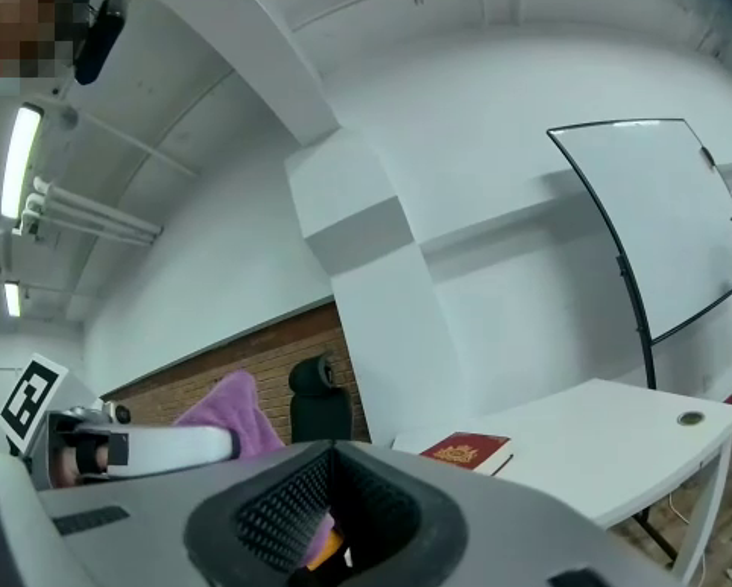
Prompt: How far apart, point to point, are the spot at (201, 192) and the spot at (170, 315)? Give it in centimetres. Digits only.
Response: 107.2

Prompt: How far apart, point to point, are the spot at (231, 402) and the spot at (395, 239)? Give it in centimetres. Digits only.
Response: 88.3

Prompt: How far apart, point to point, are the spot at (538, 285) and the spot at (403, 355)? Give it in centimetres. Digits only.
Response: 69.3

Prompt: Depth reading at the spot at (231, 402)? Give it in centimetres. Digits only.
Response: 13.0

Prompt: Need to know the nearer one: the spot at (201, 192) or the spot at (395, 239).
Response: spot at (395, 239)

